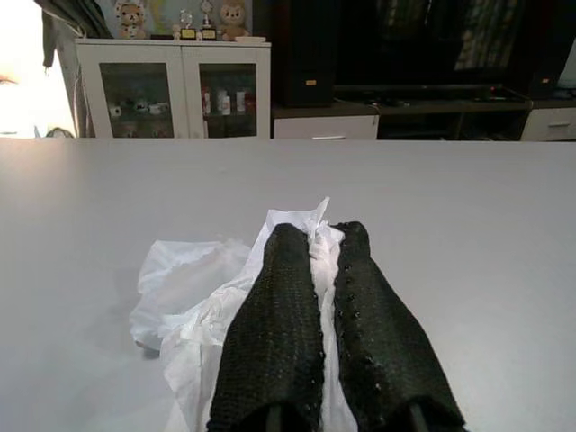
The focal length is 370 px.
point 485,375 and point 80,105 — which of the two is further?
point 80,105

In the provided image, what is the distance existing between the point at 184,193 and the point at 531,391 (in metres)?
0.37

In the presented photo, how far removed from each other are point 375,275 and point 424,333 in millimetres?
14

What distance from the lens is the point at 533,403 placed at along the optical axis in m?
0.20

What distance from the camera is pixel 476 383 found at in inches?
8.21

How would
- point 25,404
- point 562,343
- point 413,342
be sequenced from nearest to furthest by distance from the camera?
1. point 413,342
2. point 25,404
3. point 562,343

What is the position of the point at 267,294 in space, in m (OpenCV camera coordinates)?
(-0.004, 0.015, 0.067)

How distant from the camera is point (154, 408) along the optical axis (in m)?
0.19

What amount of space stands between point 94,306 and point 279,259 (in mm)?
232

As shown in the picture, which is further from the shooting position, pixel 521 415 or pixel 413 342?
pixel 521 415

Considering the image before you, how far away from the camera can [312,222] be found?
0.10m

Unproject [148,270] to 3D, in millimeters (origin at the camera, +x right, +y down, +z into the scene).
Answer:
(-96, 40, 249)

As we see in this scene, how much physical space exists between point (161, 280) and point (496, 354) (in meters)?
0.22

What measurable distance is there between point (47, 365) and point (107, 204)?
22.8 cm

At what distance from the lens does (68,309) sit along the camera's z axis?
253mm

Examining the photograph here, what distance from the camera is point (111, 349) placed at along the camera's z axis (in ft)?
0.73

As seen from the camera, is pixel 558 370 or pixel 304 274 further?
pixel 558 370

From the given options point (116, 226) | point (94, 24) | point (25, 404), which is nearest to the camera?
point (25, 404)

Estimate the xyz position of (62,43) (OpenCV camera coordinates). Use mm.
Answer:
(-859, -638, 1376)

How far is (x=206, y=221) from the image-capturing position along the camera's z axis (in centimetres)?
37.4

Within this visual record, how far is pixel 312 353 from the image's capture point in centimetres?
5.9

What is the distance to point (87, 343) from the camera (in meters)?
0.23

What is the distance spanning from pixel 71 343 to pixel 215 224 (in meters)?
0.17
